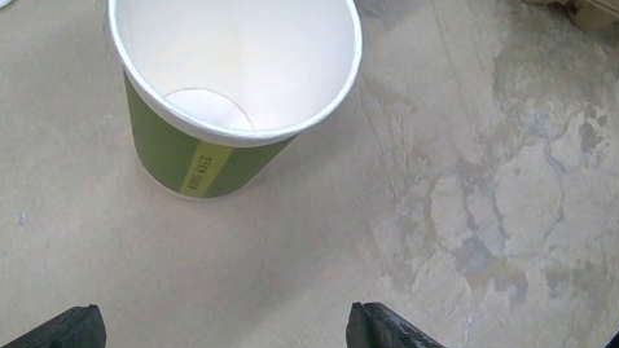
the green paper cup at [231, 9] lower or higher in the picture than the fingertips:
higher
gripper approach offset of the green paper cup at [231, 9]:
0.140 m
